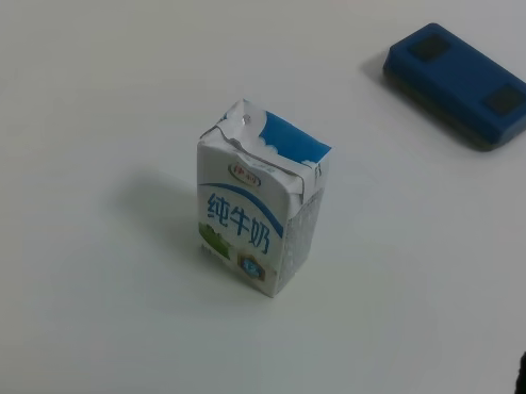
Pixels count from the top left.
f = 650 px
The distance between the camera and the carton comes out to 36.2cm.
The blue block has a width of 6.1cm.
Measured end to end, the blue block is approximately 11.7cm.
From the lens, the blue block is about 48.7cm away.
